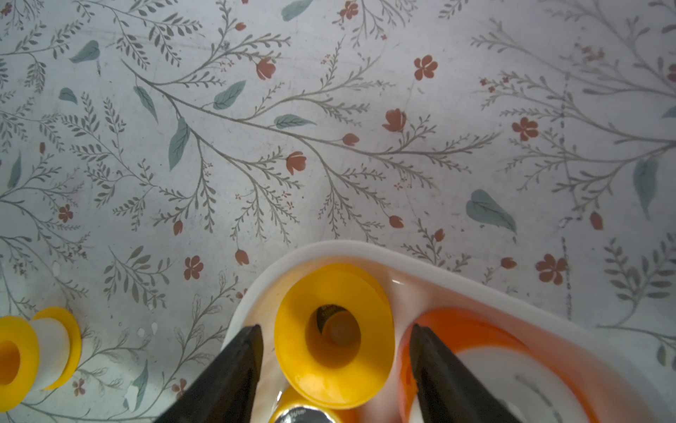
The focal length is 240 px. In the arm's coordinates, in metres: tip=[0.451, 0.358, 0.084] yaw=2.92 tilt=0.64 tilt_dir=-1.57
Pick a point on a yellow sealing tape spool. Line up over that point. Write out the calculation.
Yellow sealing tape spool: pixel (336, 372)
Where the gripper would land: (351, 305)
Offset right in the picture ~ -0.003 m
Offset up in the picture ~ -0.020 m
Picture right, in the arm's axes = (cos(yaw), sin(yaw)) = (cos(2.92), sin(2.92)) = (-0.976, 0.220)
Picture up, in the arm's axes = (-sin(yaw), cos(yaw)) = (-0.220, -0.976)
Move = offset right * picture right + offset up * picture up = -0.003 * (-0.976, 0.220) + (-0.020) * (-0.220, -0.976) = (0.007, 0.019) m
Goal = tip + move = (0.451, 0.358) + (0.007, 0.019) = (0.458, 0.377) m
Length of the move = sqrt(0.007**2 + 0.019**2) = 0.02025 m
Lined up already (within 0.02 m)? 0.02025 >= 0.02, so no
